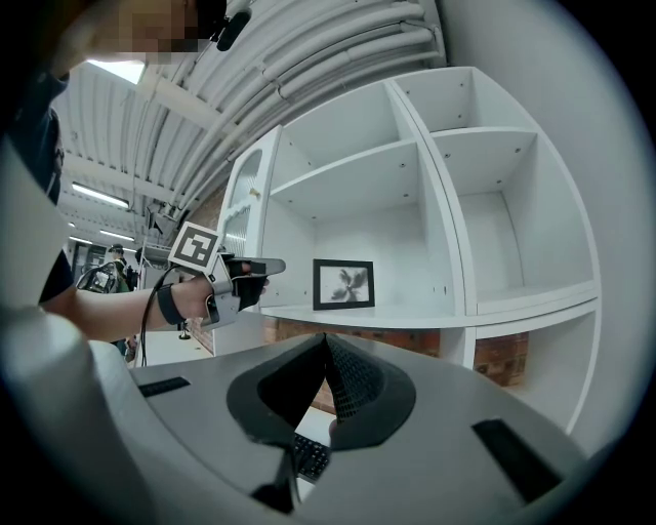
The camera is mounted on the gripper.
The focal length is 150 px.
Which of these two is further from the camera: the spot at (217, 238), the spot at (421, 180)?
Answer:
The spot at (421, 180).
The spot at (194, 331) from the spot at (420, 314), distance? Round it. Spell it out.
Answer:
Two hundred sixteen centimetres.
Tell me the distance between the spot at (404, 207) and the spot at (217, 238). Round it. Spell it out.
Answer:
Fifty centimetres.
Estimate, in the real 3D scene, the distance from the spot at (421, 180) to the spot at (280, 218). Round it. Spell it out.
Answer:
Thirty-nine centimetres.
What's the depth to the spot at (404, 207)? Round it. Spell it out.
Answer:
Forty-five centimetres.
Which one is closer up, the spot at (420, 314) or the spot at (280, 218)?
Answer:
The spot at (420, 314).
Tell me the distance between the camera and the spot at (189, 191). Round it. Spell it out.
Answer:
One hundred fifty-five centimetres.
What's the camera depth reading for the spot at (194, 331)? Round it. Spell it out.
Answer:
One hundred thirty-six centimetres.
